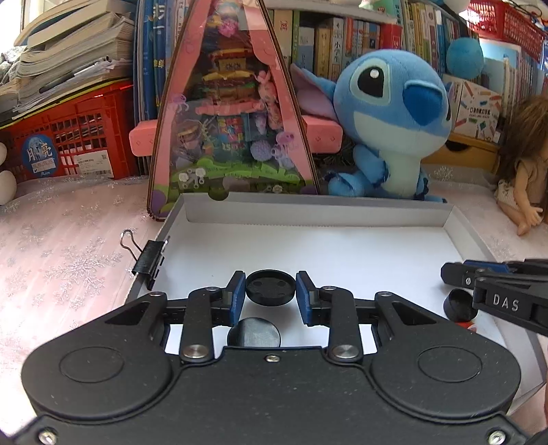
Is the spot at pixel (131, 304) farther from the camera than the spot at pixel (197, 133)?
No
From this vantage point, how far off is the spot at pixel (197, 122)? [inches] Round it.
9
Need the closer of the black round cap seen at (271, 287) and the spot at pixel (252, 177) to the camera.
black round cap seen at (271, 287)
